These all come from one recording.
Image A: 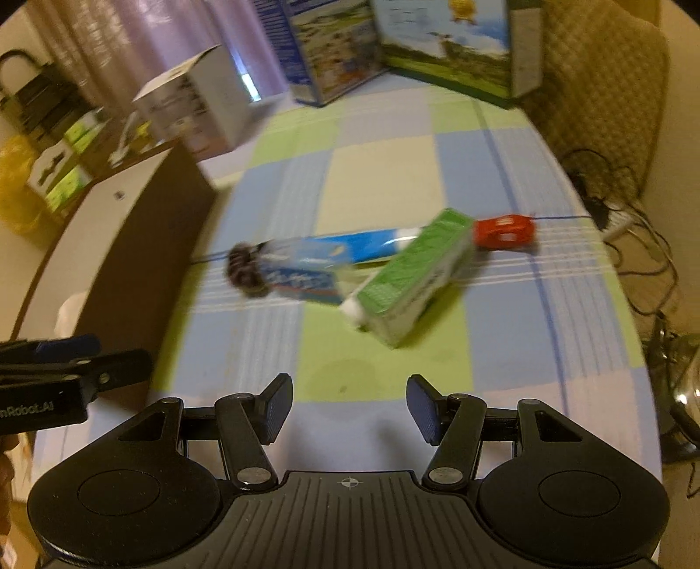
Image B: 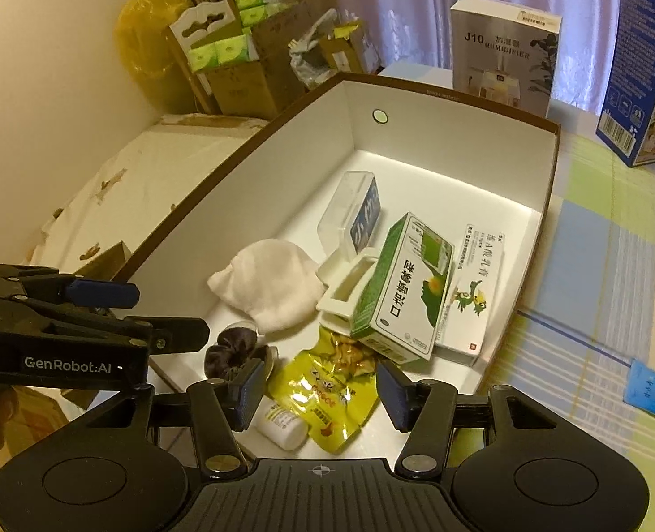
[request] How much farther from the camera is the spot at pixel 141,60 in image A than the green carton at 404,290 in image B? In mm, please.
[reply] 824 millimetres.
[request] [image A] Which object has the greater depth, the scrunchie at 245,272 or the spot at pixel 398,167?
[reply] The spot at pixel 398,167.
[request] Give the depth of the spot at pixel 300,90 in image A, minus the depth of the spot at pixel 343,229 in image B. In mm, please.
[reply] 222 millimetres.
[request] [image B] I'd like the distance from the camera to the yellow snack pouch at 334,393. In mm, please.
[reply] Approx. 243 millimetres.
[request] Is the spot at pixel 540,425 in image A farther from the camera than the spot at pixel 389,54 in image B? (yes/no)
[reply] No.
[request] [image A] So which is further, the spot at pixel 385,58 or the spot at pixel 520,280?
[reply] The spot at pixel 385,58.
